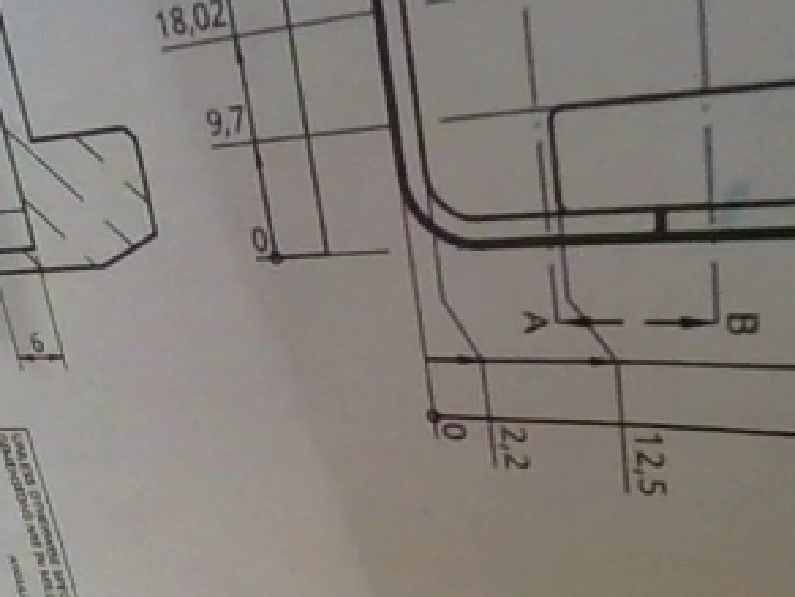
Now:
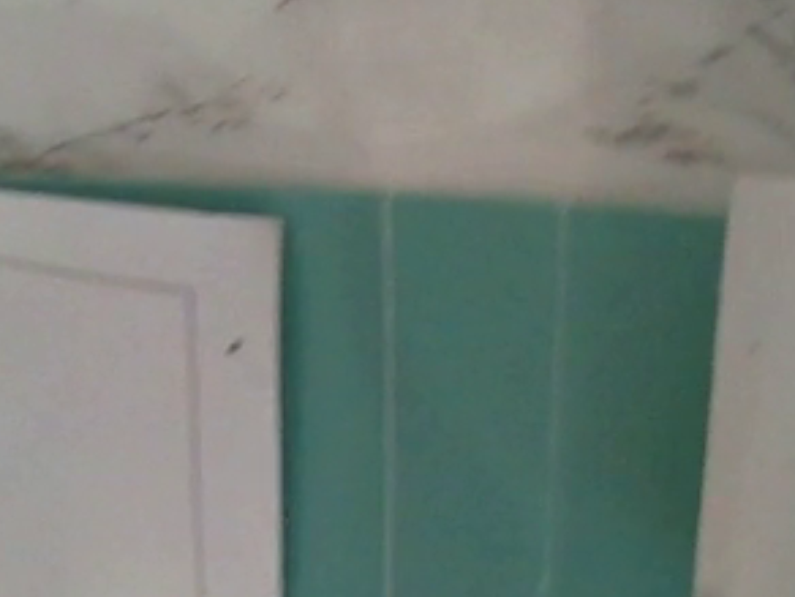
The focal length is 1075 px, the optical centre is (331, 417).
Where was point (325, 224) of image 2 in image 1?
out of view
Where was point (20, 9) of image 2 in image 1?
out of view
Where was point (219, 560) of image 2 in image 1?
out of view
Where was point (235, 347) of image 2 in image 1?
out of view
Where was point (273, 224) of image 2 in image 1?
out of view
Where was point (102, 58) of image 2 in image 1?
out of view
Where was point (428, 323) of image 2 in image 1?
out of view
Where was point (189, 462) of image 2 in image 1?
out of view
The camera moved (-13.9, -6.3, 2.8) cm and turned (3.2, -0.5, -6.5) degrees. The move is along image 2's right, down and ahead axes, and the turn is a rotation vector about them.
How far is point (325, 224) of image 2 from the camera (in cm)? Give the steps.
Same point in image 1: out of view, so can't triangulate
Depth by eye ≈ 12.2 cm
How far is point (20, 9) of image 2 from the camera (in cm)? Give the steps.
Same point in image 1: out of view, so can't triangulate
Depth by eye ≈ 13.8 cm
